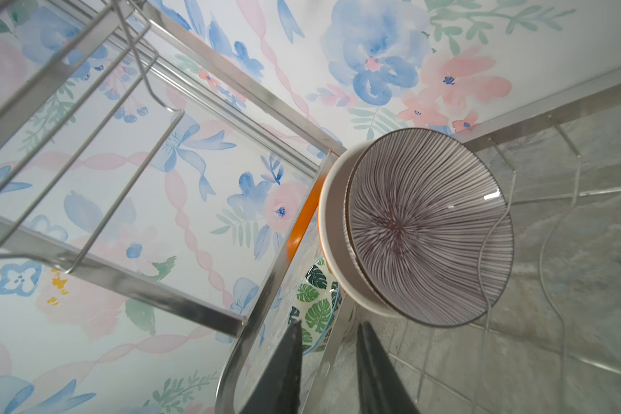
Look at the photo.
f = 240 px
Left or right: which direction should I push the purple-lined bowl at pixel column 428, row 228 to close its gap with the photo's centre line?
A) left
B) right
A
Reading the photo right to left like a line of Arabic text, do you come to the purple-lined bowl at pixel column 428, row 228 before or after the photo's centre?
A) before
B) after
A
